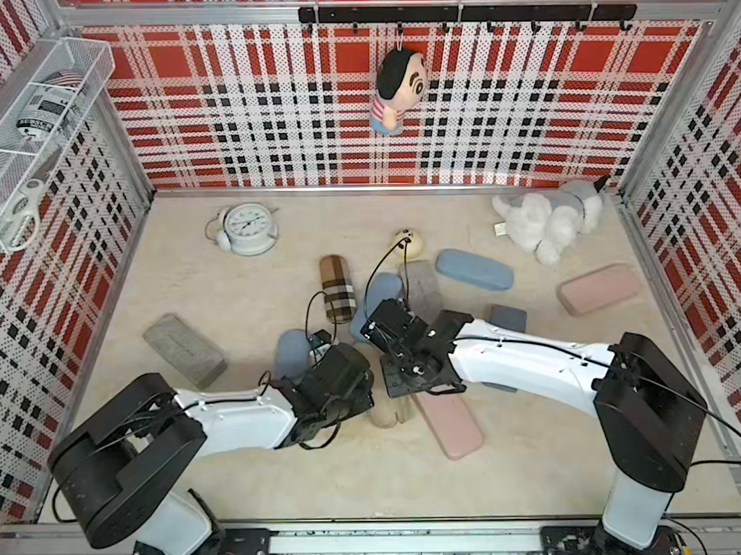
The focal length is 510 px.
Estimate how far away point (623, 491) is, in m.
0.569
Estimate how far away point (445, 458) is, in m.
0.836
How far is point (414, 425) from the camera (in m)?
0.873
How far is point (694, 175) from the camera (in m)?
1.038
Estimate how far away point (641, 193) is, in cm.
123.1
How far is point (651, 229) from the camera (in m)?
1.188
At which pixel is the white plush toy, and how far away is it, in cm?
(543, 228), 106.7 cm
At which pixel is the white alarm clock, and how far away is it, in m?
(249, 229), 1.107 m
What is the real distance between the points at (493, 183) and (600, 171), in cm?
25.4
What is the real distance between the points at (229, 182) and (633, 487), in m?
1.051
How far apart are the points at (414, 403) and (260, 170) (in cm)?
67.9
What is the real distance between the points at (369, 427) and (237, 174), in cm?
70.5
